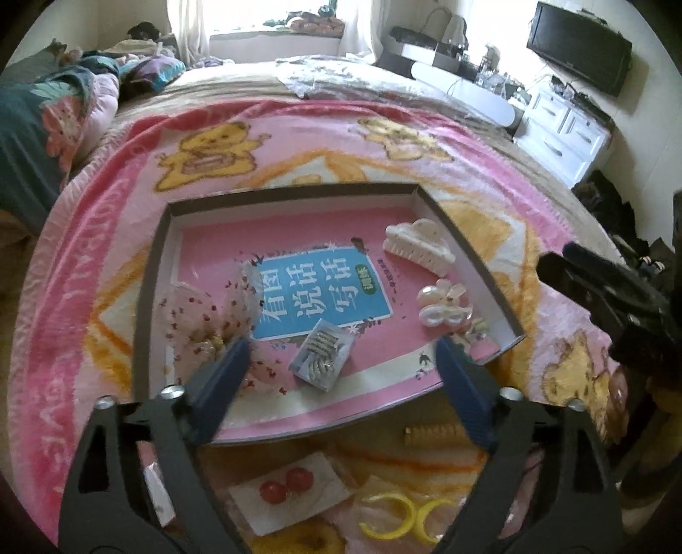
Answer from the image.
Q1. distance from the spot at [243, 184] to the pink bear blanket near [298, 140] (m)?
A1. 0.161

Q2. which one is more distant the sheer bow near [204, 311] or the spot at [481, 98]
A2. spot at [481, 98]

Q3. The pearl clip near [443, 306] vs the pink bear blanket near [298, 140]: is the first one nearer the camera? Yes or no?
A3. yes

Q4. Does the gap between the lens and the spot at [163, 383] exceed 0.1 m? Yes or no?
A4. yes

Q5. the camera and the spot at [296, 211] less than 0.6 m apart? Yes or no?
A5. yes

